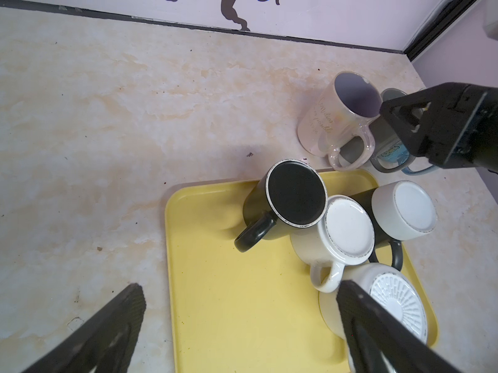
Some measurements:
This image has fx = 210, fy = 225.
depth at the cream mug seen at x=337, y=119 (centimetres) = 31.6
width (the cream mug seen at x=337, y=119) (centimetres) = 10.5
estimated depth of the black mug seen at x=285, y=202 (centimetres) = 23.6
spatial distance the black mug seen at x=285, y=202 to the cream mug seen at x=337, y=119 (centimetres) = 16.5
